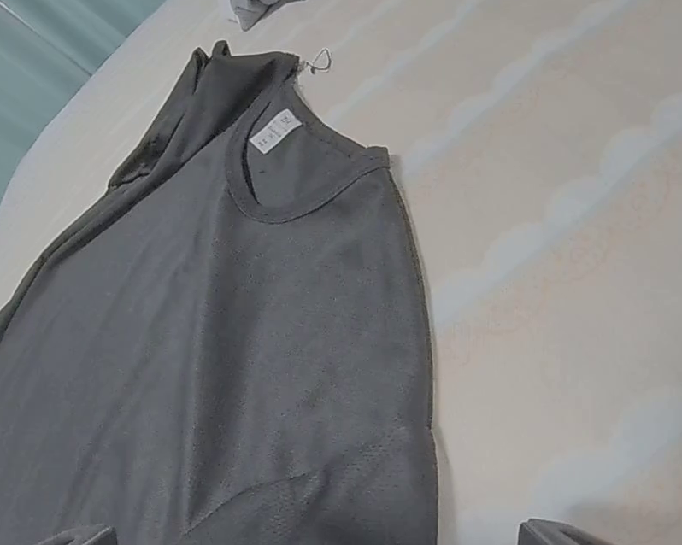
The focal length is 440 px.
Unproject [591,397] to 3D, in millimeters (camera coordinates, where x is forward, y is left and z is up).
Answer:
(119, -75, -36)

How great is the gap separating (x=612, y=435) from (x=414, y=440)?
0.196ft

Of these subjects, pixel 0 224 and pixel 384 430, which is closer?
pixel 384 430

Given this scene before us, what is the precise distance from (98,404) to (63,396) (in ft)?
0.206

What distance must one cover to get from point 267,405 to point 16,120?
196.9 centimetres

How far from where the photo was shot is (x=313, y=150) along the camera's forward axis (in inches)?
9.92

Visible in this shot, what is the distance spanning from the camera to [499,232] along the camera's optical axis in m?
0.165

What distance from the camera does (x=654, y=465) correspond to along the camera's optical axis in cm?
10.1

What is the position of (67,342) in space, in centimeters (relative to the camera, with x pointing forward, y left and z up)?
(31.8, 22.2, -5.5)

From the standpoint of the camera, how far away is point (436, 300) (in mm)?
166

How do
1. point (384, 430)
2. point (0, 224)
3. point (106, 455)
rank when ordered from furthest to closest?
point (0, 224)
point (106, 455)
point (384, 430)

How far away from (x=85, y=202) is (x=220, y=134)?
0.875ft

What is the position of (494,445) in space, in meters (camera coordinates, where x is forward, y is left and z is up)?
(0.127, -0.048, -0.053)

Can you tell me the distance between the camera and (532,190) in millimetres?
165

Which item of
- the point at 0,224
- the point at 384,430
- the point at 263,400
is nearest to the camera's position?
the point at 384,430

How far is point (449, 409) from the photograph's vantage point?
0.141 m

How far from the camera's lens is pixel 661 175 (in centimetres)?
13.6

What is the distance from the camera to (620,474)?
10.5cm

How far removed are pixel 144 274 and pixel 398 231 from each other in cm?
19.5

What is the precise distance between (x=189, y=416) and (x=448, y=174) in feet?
0.521

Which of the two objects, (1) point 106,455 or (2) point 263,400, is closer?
(2) point 263,400

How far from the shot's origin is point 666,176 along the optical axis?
13.5cm

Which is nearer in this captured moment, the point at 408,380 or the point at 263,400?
the point at 408,380
